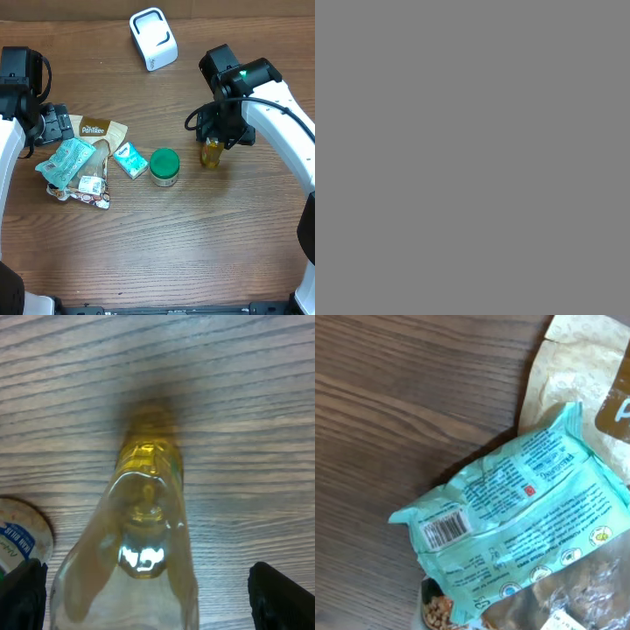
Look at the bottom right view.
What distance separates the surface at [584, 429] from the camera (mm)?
approx. 226 mm

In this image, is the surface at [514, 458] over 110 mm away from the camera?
yes

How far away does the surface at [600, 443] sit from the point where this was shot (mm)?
approx. 226 mm

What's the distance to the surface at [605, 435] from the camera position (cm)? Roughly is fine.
approx. 22 cm

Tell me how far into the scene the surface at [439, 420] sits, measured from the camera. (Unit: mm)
approx. 257 mm

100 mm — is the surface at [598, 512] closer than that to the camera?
no

